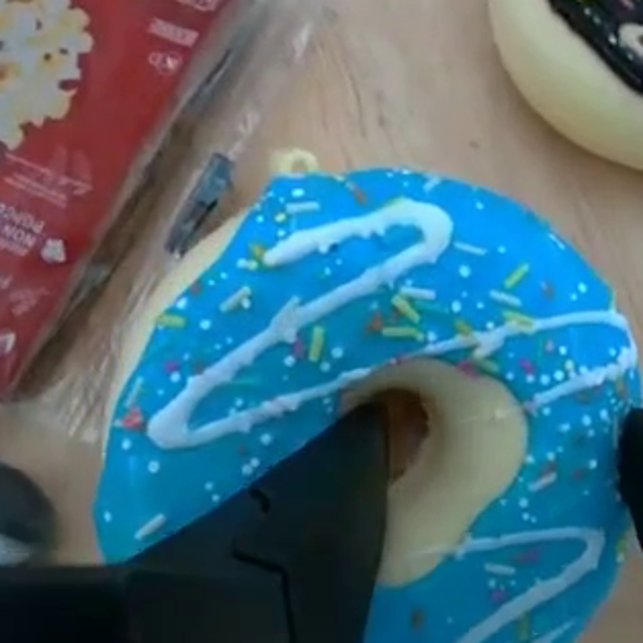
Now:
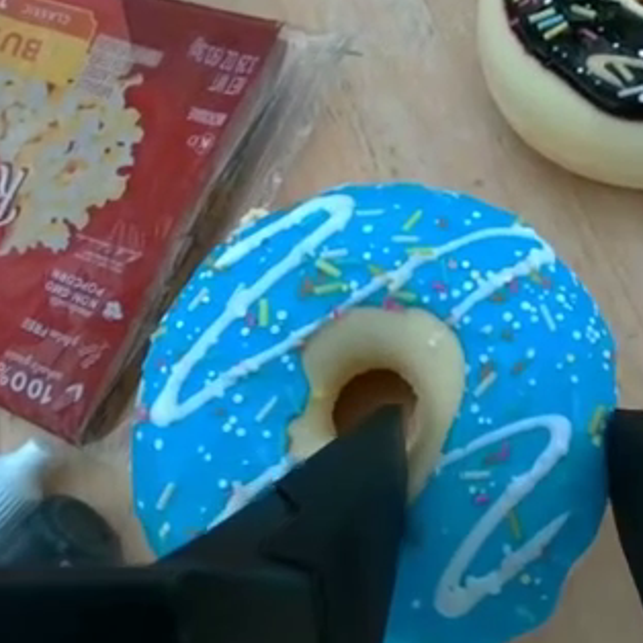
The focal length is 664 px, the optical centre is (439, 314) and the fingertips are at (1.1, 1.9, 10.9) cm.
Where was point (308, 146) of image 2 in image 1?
[291, 82]
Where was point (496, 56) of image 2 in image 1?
[514, 8]
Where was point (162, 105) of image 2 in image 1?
[117, 11]
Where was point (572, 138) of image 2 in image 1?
[590, 111]
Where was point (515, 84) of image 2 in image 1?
[534, 44]
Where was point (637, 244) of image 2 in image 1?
[635, 226]
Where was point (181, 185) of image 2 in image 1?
[140, 110]
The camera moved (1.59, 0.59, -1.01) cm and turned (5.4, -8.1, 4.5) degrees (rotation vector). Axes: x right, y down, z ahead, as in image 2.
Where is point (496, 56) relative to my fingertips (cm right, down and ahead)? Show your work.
Same point in image 1: (514, 8)
Lens distortion: small
Corrected for the turn = (514, 8) rotated by (-5.4, 8.1, -4.5) degrees = (585, 66)
Disparity in x = 585 - 496 = 89 px
Pixels from centre = 585 - 439 = 146 px
Depth = (focal length · move right - pixels from centre · move ahead) / disparity = (664 · 1.59 - 146 · (-1.01)) / 89 = (1055.76 - (-147.46)) / 89 = 1203.22 / 89 = 13.5 cm
Right of the camera = (x - centre x) · depth / focal length = (496 - 439) · 13.5 / 664 = 1.2 cm
Down from the camera = (y - centre y) · depth / focal length = (56 - 314) · 13.5 / 664 = -5.2 cm
From the fingertips = (right, down, depth) - fingertips = (1.2, -5.2, 13.5) - (1.1, 1.9, 10.9) = (0.1, -7.1, 2.6) cm
Between the fingers? no
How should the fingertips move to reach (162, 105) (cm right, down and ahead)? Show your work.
Same point in image 1: (117, 11)
Lens distortion: small
Corrected for the turn = (117, 11) rotated by (-5.4, 8.1, -4.5) degrees = (217, 118)
Disparity in x = 217 - 162 = 55 px
Pixels from centre = 217 - 439 = -222 px
Depth = (focal length · move right - pixels from centre · move ahead) / disparity = (664 · 1.59 - (-222) · (-1.01)) / 55 = (1055.76 - 224.22) / 55 = 831.54 / 55 = 15.1 cm
Right of the camera = (x - centre x) · depth / focal length = (162 - 439) · 15.1 / 664 = -6.3 cm
Down from the camera = (y - centre y) · depth / focal length = (105 - 314) · 15.1 / 664 = -4.8 cm
From the fingertips = (right, down, depth) - fingertips = (-6.3, -4.8, 15.1) - (1.1, 1.9, 10.9) = (-7.4, -6.7, 4.2) cm
Between the fingers? no
